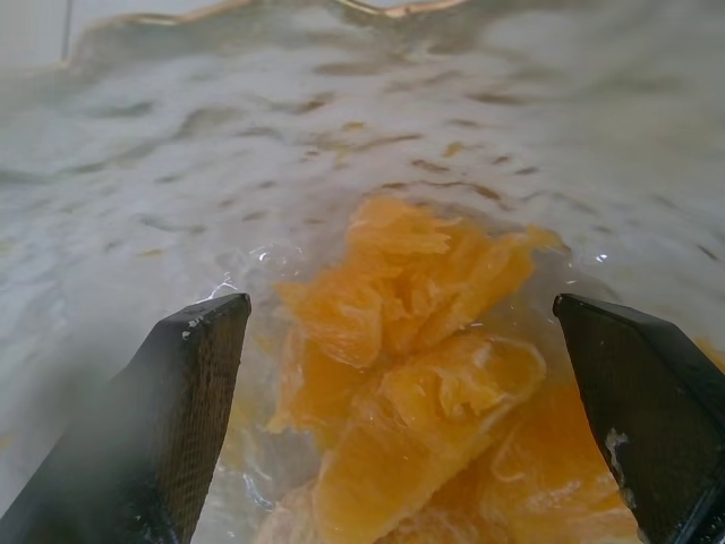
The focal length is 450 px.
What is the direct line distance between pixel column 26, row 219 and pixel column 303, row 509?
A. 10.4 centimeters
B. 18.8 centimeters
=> A
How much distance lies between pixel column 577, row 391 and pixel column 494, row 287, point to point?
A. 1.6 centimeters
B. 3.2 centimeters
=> B
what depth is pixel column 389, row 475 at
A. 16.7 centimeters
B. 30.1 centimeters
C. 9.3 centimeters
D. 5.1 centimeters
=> C
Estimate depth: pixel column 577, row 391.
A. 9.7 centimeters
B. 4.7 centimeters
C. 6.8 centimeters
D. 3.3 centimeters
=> A
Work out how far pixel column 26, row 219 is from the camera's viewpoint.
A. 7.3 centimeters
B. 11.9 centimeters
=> B
